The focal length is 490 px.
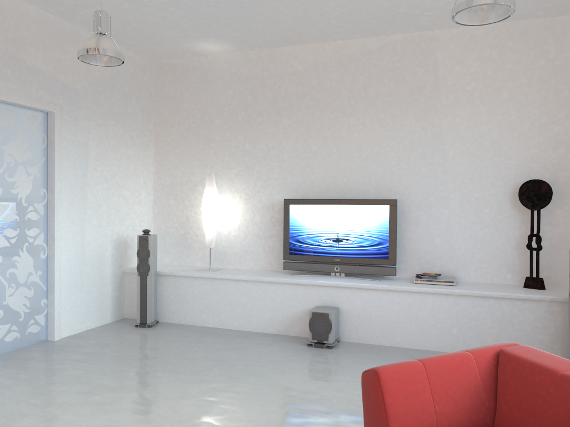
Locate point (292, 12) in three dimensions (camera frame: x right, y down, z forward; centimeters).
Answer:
(8, -210, 514)

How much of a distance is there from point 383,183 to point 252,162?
1.73m

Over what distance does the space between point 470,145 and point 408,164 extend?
2.31 feet

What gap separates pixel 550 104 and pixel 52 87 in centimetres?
530

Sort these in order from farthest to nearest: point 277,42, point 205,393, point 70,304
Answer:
point 277,42 > point 70,304 > point 205,393

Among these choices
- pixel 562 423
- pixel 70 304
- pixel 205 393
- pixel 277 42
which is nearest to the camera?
pixel 562 423

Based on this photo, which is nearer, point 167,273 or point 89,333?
point 89,333

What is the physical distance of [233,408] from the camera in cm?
360

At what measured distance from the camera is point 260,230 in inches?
252

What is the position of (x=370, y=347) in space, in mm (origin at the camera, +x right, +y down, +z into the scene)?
(896, 1410, 5178)

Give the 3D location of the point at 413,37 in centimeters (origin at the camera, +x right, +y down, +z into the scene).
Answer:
(149, -204, 571)

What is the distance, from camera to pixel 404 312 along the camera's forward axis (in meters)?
5.19

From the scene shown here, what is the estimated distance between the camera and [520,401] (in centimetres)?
236

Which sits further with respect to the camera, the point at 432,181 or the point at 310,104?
the point at 310,104

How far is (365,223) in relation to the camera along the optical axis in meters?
5.68

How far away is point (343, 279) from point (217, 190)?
2.16 meters

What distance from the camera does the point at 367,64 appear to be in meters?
5.90

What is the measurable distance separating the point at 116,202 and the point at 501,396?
5.08 m

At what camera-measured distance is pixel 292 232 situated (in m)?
6.00

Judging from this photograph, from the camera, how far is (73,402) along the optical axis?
368 centimetres

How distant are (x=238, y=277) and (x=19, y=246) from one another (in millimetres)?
2330

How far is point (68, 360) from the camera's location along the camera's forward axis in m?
4.69

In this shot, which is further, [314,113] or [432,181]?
[314,113]
